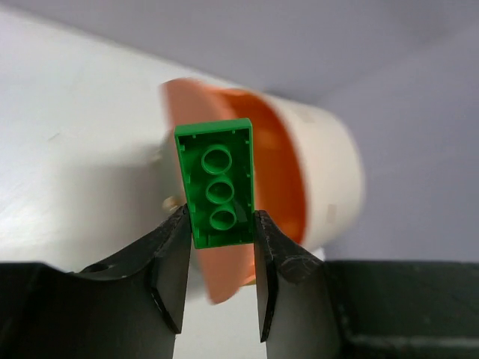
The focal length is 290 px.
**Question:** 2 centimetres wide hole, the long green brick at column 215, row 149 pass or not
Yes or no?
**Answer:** no

